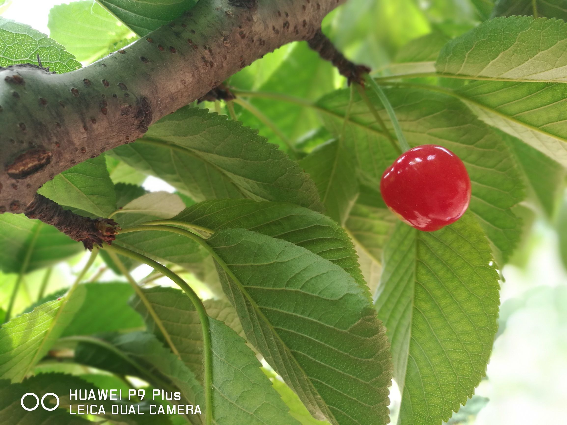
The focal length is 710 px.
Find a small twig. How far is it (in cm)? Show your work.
Location: (72, 222)
Opposite edges: (28, 205), (114, 238)
Size in the image = sqrt((114 - 28)^2 + (238 - 205)^2) = 92 px
Real size: about 2.2 cm
Distance = focal length * real size / size in the image = 710 * 2.2 / 92 = 17.0 cm
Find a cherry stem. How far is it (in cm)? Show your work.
Location: (389, 113)
Opposite edges: (369, 75), (407, 150)
Size in the image = sqrt((407 - 369)^2 + (150 - 75)^2) = 84 px
Real size: about 2.2 cm
Distance = focal length * real size / size in the image = 710 * 2.2 / 84 = 18.6 cm
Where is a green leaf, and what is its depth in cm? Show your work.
Location: (226, 158)
Opposite edges: (147, 132), (316, 189)
Size in the image = sqrt((316 - 147)^2 + (189 - 132)^2) = 178 px
Real size: about 4.2 cm
Distance = focal length * real size / size in the image = 710 * 4.2 / 178 = 16.8 cm
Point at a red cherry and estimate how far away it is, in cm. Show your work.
Location: (426, 187)
Opposite edges: (380, 183), (469, 192)
Size in the image = sqrt((469 - 380)^2 + (192 - 183)^2) = 89 px
Real size: about 2.1 cm
Distance = focal length * real size / size in the image = 710 * 2.1 / 89 = 16.8 cm
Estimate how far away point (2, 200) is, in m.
0.134
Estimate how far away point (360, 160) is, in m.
0.214
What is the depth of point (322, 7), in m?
0.184
